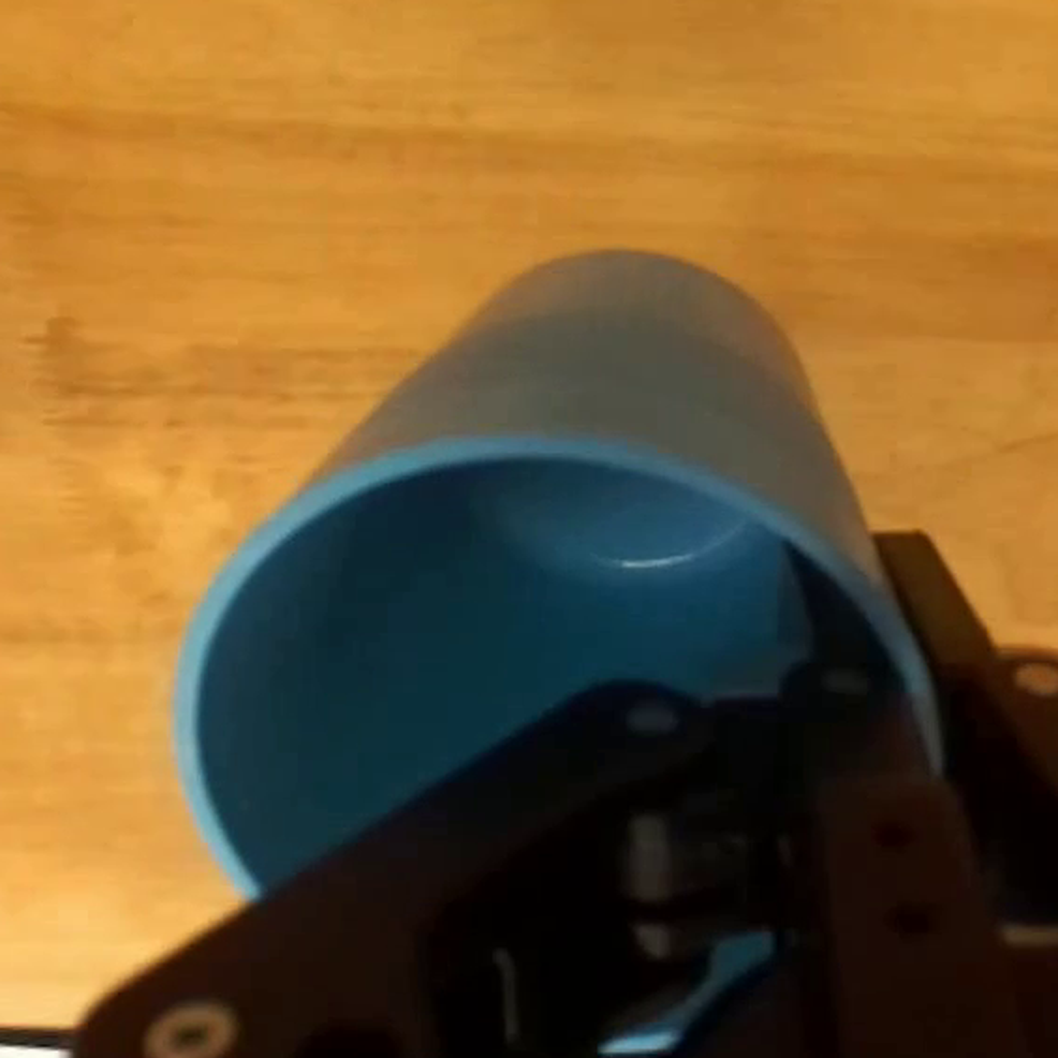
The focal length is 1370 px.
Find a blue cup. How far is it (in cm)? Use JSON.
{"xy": [547, 536], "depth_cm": 22.0}
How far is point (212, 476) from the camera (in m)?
0.30
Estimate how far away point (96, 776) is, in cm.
34.9
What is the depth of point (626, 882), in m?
0.12
